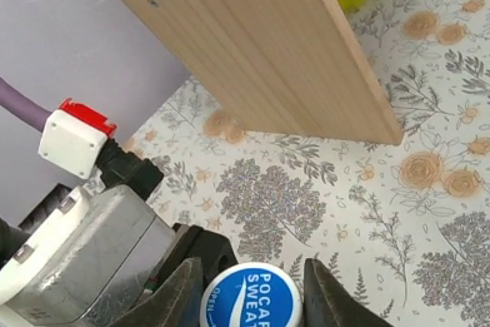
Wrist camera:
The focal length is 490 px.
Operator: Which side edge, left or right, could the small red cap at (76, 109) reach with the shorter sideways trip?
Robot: Left
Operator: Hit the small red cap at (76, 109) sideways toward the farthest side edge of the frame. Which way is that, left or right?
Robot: Right
